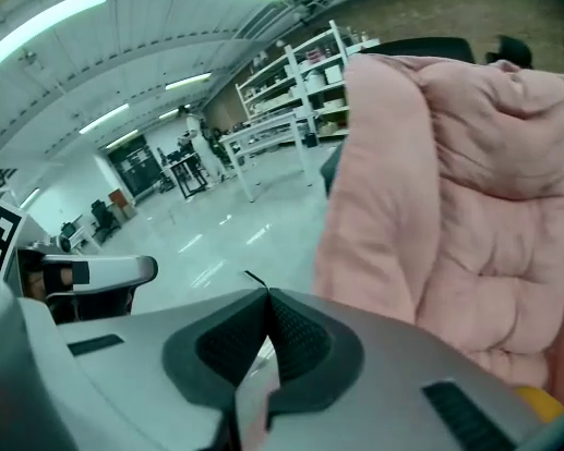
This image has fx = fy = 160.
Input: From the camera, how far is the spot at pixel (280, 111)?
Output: 3.07 m.
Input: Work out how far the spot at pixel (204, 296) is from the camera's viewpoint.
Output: 0.99 m.
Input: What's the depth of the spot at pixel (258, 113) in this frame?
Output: 3.46 m.
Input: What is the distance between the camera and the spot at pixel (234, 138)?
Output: 1.42 m.
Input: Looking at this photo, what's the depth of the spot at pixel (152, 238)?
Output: 2.06 m.
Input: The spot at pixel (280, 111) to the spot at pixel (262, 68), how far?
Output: 1.09 m.
